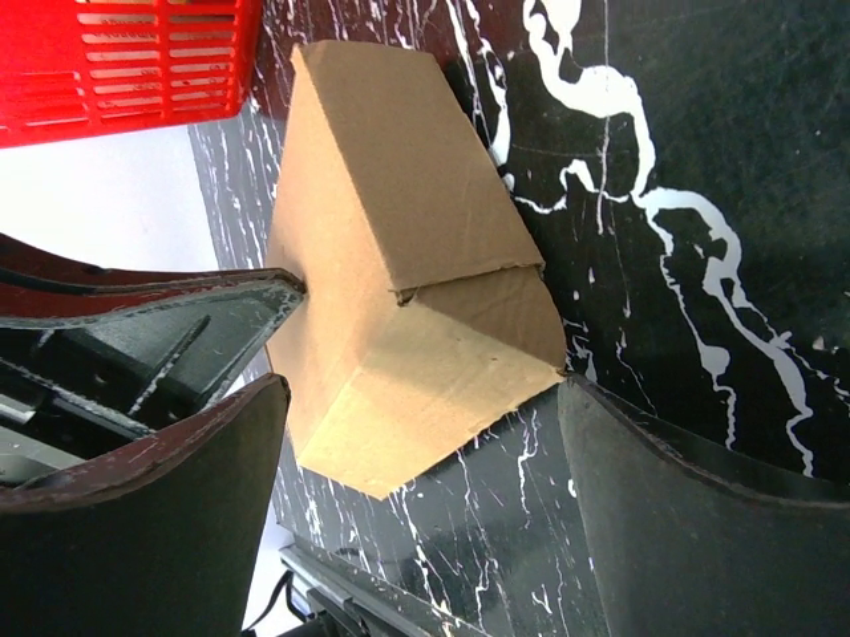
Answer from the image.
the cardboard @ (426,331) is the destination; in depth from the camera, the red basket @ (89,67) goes closer
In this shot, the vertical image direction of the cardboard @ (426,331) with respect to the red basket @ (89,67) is down.
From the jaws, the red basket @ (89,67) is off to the left as seen in the photo.
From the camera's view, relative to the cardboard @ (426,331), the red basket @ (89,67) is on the left.
